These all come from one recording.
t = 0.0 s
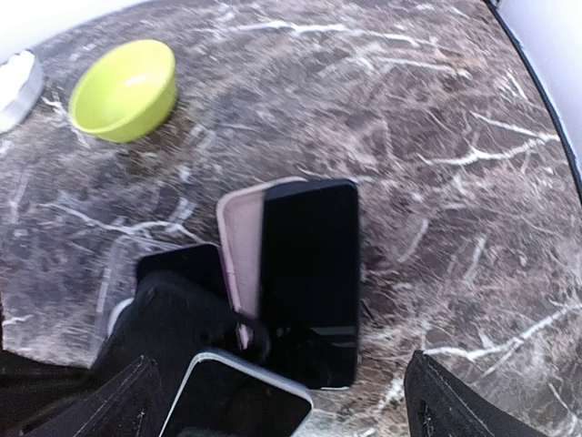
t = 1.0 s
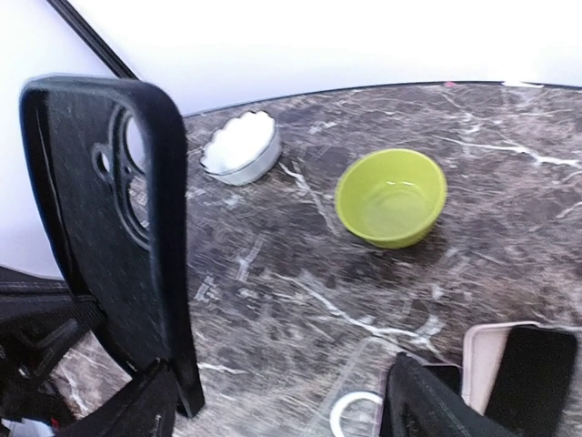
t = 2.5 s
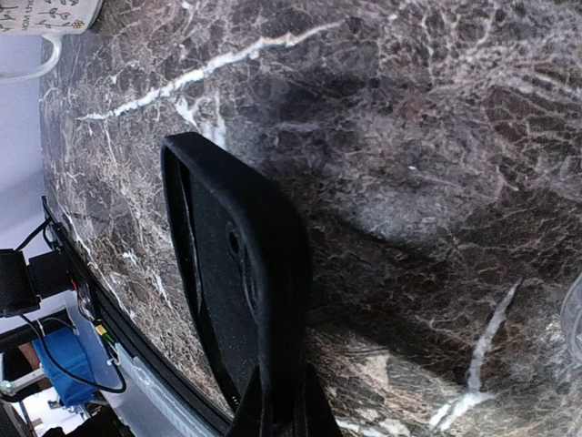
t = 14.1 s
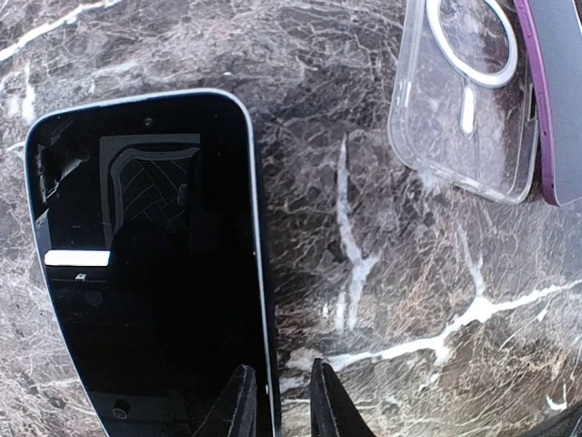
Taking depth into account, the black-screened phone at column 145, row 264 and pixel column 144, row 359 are 1.5 in apart.
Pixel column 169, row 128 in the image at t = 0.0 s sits 11.1 in from the camera.
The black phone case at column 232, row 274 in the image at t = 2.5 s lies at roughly 4.0 in from the camera.
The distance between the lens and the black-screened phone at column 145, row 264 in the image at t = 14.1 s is 3.8 in.
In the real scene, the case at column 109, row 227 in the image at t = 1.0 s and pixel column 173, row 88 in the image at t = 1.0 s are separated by 29.3 in, point to point.
